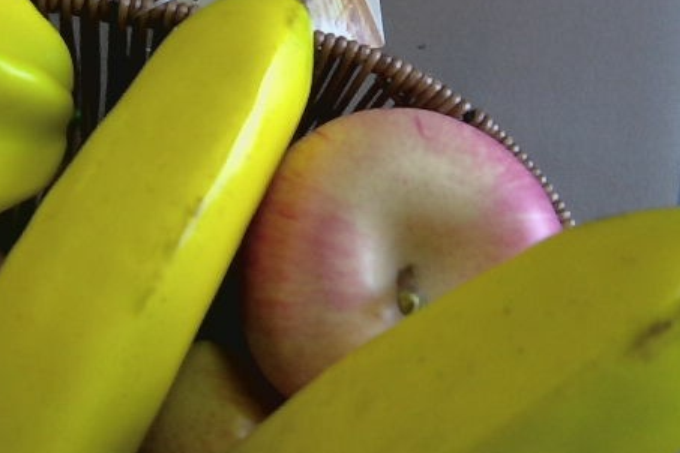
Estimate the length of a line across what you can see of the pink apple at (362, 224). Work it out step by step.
Physical span ≈ 7.0 cm
Edges: (244, 297), (497, 142)
Span in pixels = √((497 - 244)² + (297 - 142)²) = 297 px
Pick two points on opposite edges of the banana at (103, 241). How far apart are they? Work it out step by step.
Physical span ≈ 3.9 cm
Edges: (38, 209), (212, 296)
Span in pixels = √((212 - 38)² + (296 - 209)²) = 195 px
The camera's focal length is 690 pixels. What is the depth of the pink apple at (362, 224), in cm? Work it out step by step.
Distance = focal length · physical span / span in pixels = 690 · 7.0 / 297 = 16.3 cm
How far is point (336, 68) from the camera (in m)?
0.203
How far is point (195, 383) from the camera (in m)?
0.142
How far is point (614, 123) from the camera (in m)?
0.251
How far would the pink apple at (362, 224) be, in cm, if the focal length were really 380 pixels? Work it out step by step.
Distance = focal length · physical span / span in pixels = 380 · 7.0 / 297 = 9.0 cm
